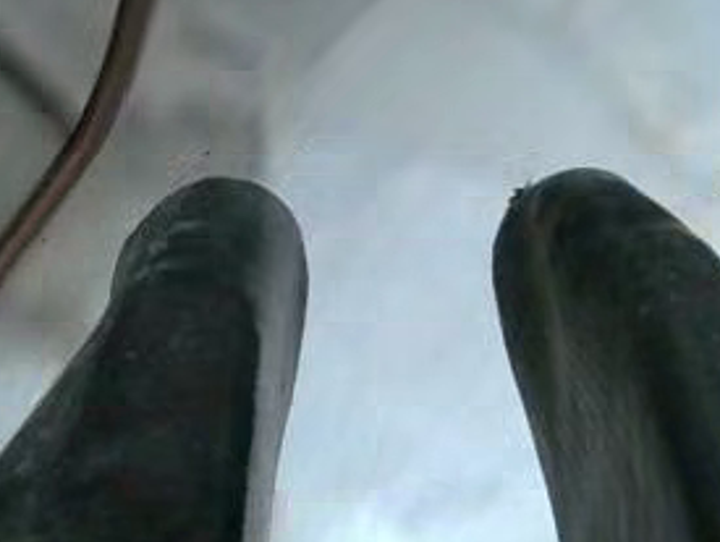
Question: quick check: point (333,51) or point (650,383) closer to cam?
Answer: Point (650,383).

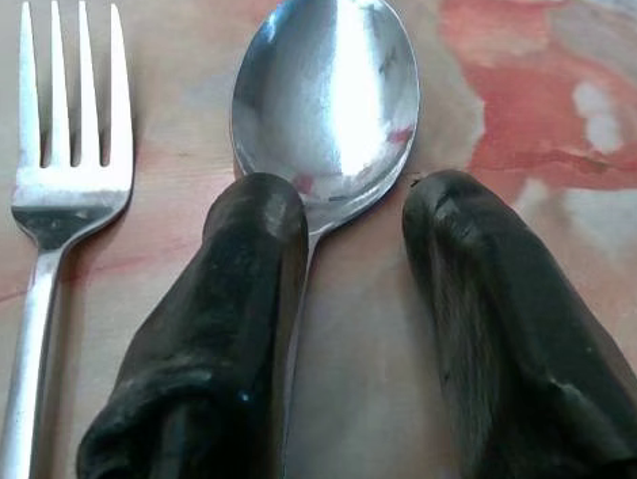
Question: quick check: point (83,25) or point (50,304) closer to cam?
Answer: Point (50,304).

